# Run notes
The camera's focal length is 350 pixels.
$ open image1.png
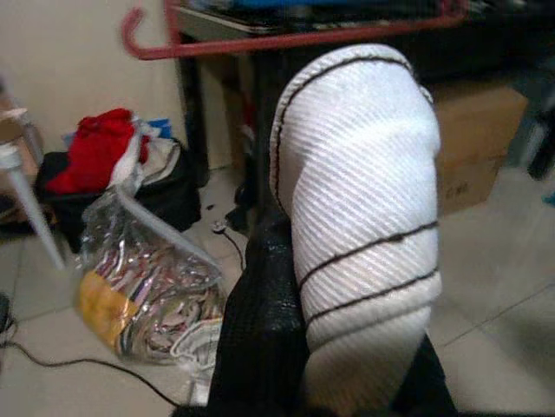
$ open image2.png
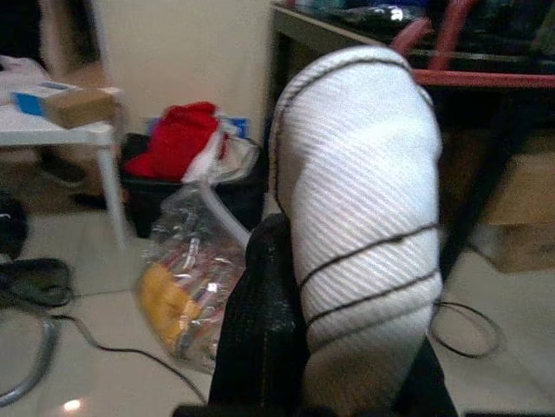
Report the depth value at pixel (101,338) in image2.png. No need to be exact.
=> around 88 cm
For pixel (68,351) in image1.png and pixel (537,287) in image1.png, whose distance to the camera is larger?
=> pixel (537,287) in image1.png
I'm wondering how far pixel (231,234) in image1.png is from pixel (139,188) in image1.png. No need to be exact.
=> around 34 cm
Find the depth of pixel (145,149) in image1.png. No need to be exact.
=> around 120 cm
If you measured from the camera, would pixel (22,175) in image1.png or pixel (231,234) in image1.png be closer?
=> pixel (22,175) in image1.png
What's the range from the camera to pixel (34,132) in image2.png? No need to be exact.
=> around 87 cm
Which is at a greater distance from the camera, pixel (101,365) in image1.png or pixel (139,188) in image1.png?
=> pixel (139,188) in image1.png
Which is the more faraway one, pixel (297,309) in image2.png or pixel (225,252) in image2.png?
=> pixel (225,252) in image2.png
